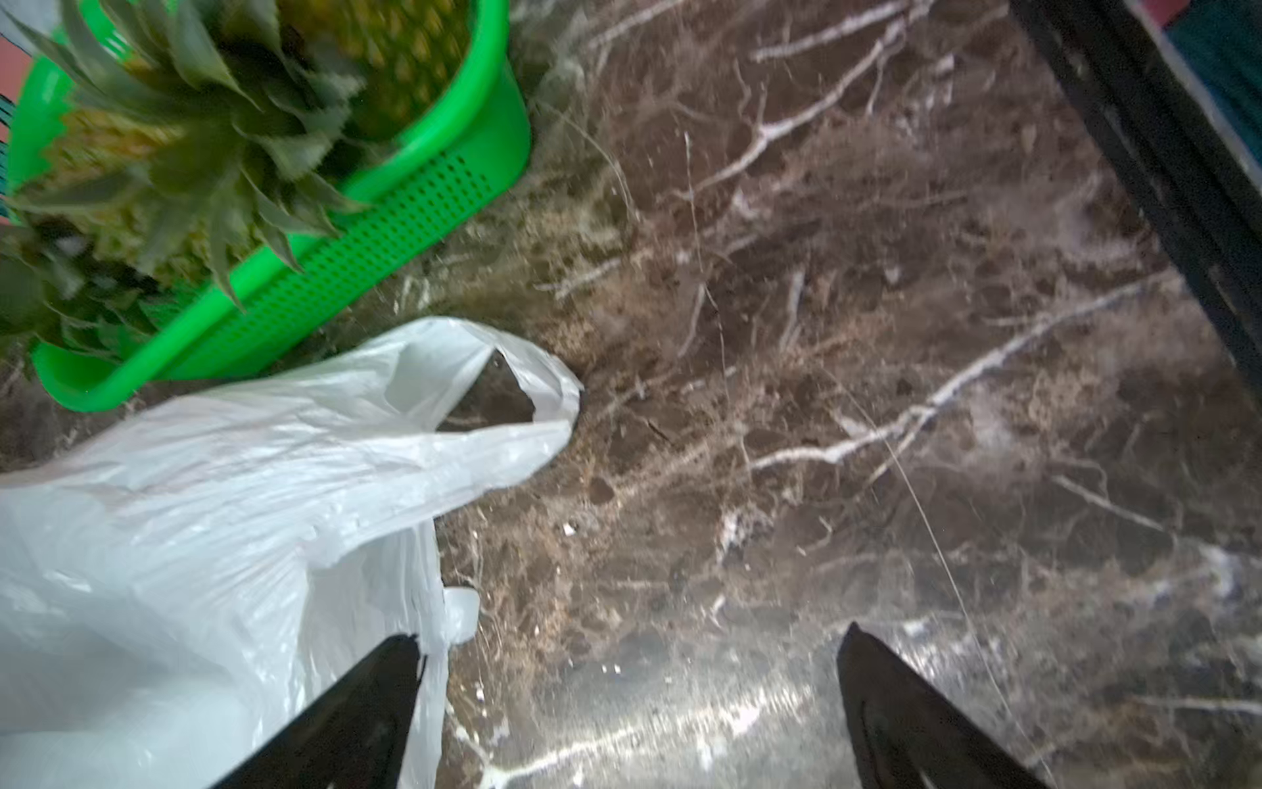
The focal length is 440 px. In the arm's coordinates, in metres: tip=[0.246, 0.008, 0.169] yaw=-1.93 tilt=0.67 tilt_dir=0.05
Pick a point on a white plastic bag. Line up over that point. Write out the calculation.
White plastic bag: at (192, 548)
Where the gripper would land: (714, 546)
Error right in the image ≈ -0.238 m
Error up in the image ≈ 0.002 m
Image right, in the arm's axes = (cos(yaw), sin(yaw)) = (cos(-1.93), sin(-1.93)) = (-0.352, -0.936)
Image up, in the arm's axes = (-sin(yaw), cos(yaw)) = (0.936, -0.352)
Move = error right · image right + error up · image up = -0.238 · (-0.352, -0.936) + 0.002 · (0.936, -0.352) = (0.086, 0.222) m
Target = tip + move = (0.246, 0.008) + (0.086, 0.222) = (0.332, 0.230) m
Length of the move = √(0.086² + 0.222²) = 0.238 m
Lined up to begin with (within 0.02 m)? 0.238 ≥ 0.02, so no
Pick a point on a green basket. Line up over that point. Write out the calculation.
Green basket: at (422, 205)
Where the gripper would land: (714, 546)
Error right in the image ≈ -0.161 m
Error up in the image ≈ 0.183 m
Image right, in the arm's axes = (cos(yaw), sin(yaw)) = (cos(-1.93), sin(-1.93)) = (-0.352, -0.936)
Image up, in the arm's axes = (-sin(yaw), cos(yaw)) = (0.936, -0.352)
Move = error right · image right + error up · image up = -0.161 · (-0.352, -0.936) + 0.183 · (0.936, -0.352) = (0.228, 0.086) m
Target = tip + move = (0.246, 0.008) + (0.228, 0.086) = (0.474, 0.094) m
Length of the move = √(0.228² + 0.086²) = 0.244 m
Lined up to begin with (within 0.02 m)? 0.244 ≥ 0.02, so no
